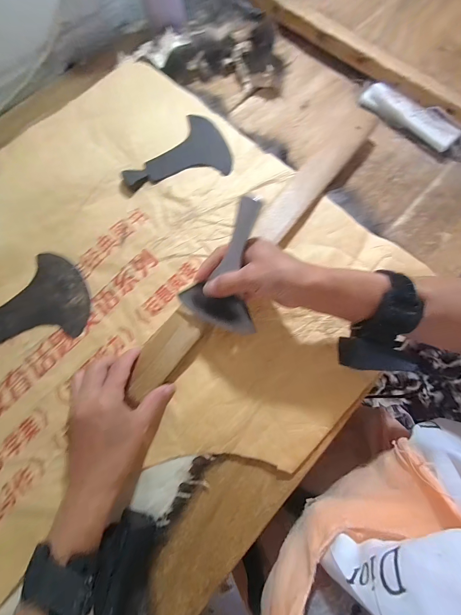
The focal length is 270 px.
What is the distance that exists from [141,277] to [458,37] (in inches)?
24.15

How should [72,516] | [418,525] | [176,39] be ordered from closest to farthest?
[418,525] → [72,516] → [176,39]

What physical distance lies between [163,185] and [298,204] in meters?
0.192

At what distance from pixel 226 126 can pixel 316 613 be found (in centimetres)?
53.7

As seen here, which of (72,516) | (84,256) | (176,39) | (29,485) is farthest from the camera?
(176,39)

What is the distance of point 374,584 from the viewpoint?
0.553 ft

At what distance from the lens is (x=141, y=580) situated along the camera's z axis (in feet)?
0.885

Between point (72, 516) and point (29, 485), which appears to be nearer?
point (72, 516)

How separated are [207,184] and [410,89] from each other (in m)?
0.337

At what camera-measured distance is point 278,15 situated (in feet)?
1.386

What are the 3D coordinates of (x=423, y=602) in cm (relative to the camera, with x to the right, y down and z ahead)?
(9.7, 14.6, 14.4)

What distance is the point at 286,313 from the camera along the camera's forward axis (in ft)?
1.080

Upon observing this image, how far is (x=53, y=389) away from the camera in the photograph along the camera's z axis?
31.4 cm

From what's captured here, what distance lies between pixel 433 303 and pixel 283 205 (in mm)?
204

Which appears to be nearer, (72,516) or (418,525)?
(418,525)

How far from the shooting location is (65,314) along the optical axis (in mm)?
337

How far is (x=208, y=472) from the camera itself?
30.4cm

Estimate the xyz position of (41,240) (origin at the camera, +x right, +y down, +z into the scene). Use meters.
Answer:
(-0.253, -0.092, 0.355)

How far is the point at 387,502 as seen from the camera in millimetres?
226

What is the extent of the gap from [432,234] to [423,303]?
19.5cm

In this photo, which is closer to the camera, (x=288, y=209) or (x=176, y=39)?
(x=288, y=209)

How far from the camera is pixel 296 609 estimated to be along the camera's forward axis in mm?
205

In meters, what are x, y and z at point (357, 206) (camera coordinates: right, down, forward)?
(0.178, -0.142, 0.360)
